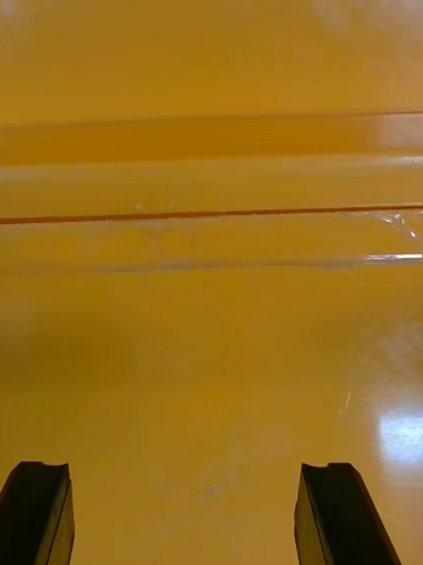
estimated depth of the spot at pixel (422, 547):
10.9in
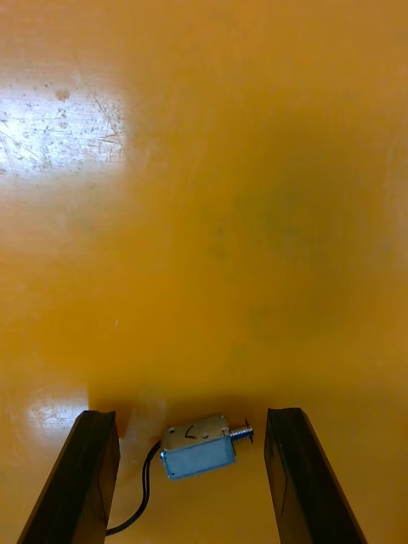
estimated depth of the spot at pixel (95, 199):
3.5in
